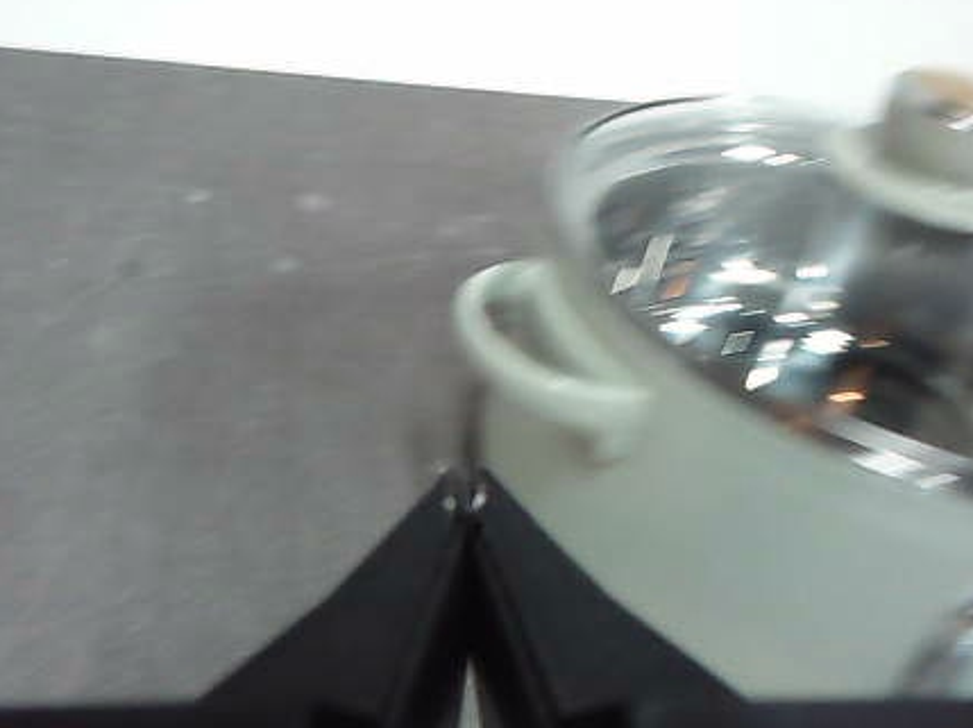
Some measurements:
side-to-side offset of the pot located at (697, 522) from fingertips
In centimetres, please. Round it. Roughly 6 cm to the right for the pot located at (697, 522).
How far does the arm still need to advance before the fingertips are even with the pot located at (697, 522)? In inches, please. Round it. 5 in.
